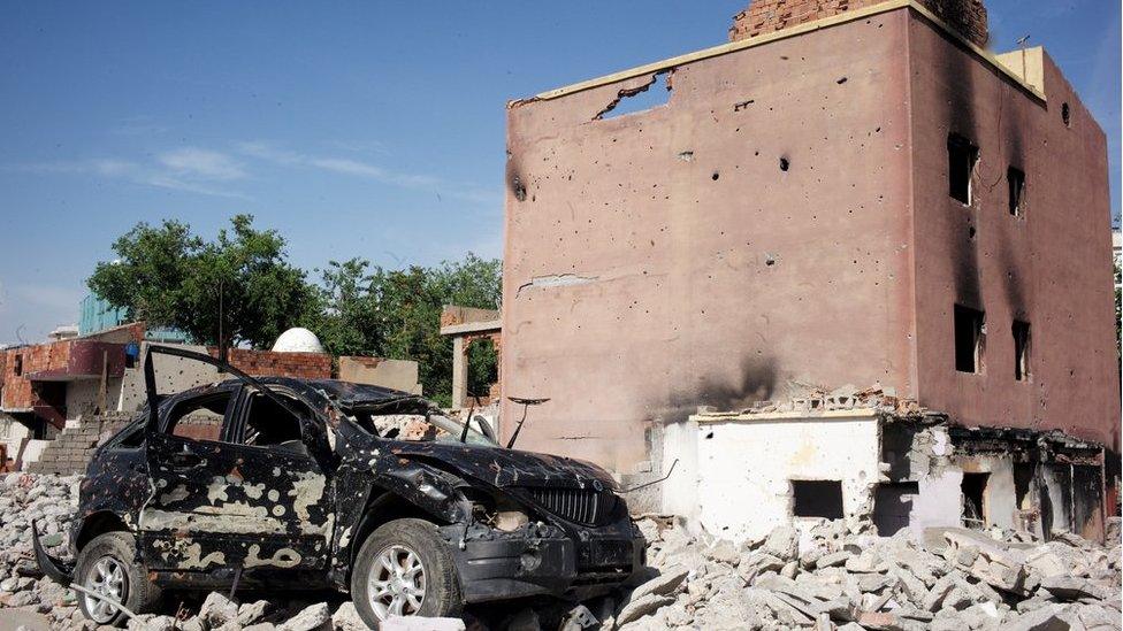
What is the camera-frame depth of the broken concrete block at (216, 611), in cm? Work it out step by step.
Edges: (199, 612), (238, 612)
True size parallel to the image plane ≈ 28.8 cm
Apparent size = 238 − 199 = 39 px
Focal length ≈ 1080 px
Depth = focal length × true size / apparent size = 1080 × 28.8 / 39 = 797.5 cm
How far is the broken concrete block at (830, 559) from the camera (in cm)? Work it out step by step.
Edges: (816, 561), (848, 556)
True size parallel to the image plane ≈ 29.1 cm
Apparent size = √((848 − 816)² + (561 − 556)²) = 32 px
Depth = focal length × true size / apparent size = 1080 × 29.1 / 32 = 982.1 cm
